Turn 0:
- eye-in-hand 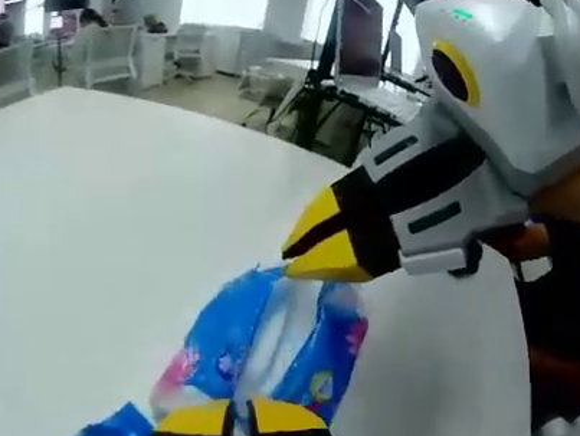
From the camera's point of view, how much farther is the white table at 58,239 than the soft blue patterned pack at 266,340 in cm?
by 9.5 centimetres

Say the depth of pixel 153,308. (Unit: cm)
I'd say 20.1 centimetres.

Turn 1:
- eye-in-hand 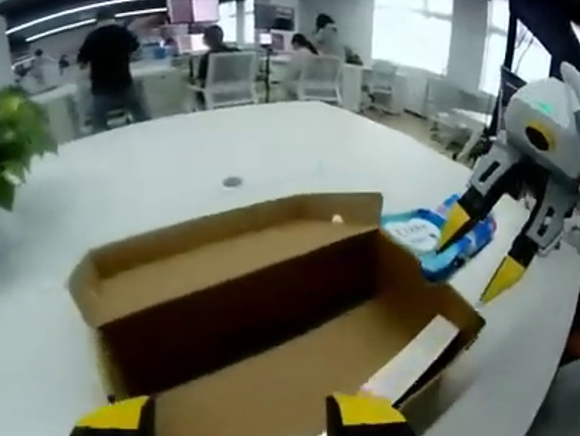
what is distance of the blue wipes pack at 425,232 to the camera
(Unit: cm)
Roughly 41.8 centimetres.

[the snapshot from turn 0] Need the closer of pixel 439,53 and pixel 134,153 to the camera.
Pixel 439,53, by the look of it.

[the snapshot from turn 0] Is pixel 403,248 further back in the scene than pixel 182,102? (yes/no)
no

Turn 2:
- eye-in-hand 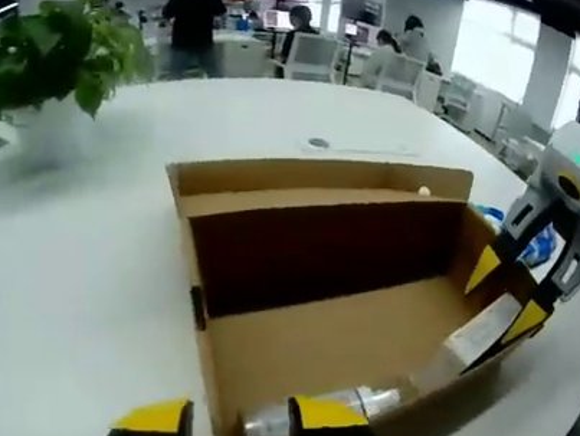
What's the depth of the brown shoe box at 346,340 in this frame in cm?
23.8 centimetres or so.

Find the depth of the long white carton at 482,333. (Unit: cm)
18.9 centimetres or so.

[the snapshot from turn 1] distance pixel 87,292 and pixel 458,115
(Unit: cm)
Roughly 268.5 centimetres.

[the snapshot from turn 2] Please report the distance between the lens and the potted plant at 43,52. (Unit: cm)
Its depth is about 24.0 centimetres.

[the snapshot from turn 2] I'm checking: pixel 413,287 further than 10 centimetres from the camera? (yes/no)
yes

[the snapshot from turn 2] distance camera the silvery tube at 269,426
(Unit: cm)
Roughly 14.8 centimetres.

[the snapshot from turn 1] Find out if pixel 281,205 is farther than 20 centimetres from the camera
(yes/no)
yes

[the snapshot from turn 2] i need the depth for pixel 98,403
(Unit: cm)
I'd estimate 15.5 centimetres.

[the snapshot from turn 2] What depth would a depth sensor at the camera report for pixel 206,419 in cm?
16.9 centimetres or so.

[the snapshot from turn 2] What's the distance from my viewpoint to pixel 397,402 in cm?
Looks like 17.8 centimetres.

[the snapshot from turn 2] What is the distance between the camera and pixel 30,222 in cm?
29.1 centimetres, roughly.

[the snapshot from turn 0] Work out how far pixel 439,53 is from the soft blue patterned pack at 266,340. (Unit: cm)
Estimated: 14.1 centimetres.

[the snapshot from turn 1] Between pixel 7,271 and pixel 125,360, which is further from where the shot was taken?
My answer is pixel 7,271.

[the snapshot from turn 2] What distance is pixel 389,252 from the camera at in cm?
Maybe 28.9 centimetres.

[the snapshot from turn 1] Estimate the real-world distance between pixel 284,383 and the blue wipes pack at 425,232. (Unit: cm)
Looks like 29.6 centimetres.

